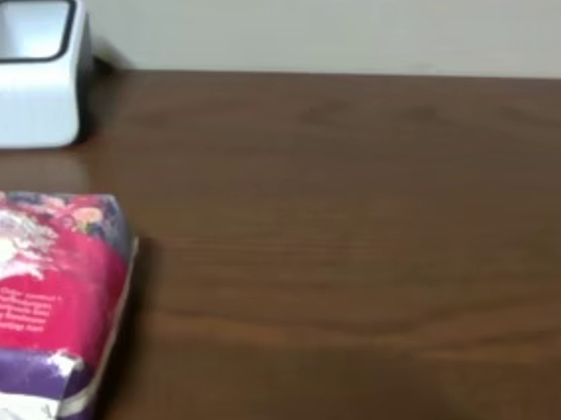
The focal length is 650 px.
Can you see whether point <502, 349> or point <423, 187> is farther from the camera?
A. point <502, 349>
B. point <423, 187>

B. point <423, 187>

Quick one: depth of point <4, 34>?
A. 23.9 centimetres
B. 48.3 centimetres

B. 48.3 centimetres

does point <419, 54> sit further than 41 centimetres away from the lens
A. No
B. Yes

B. Yes

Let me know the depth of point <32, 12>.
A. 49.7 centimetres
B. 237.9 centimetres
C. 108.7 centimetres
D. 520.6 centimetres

A. 49.7 centimetres

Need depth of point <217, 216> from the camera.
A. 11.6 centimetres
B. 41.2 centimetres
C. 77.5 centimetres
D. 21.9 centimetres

B. 41.2 centimetres

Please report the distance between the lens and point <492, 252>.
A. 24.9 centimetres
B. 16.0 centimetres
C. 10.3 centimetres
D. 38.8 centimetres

D. 38.8 centimetres

